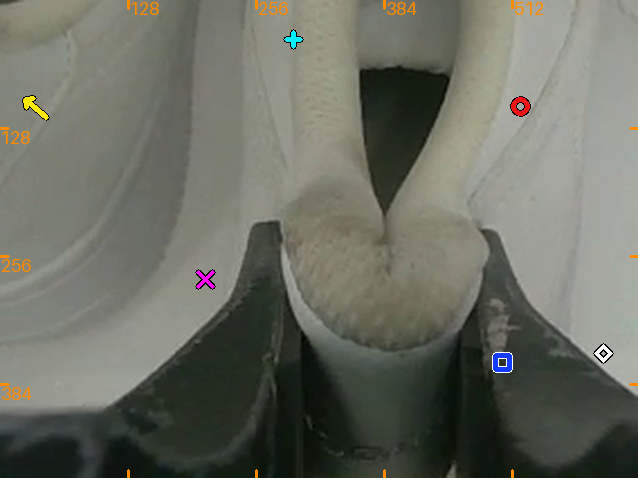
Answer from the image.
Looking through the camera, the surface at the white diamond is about 21 cm away.
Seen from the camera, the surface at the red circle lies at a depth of 13 cm.
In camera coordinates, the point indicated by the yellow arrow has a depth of 16 cm.
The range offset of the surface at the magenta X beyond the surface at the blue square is 13 cm.
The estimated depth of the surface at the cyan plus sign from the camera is 13 cm.
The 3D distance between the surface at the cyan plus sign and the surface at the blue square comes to 6 cm.
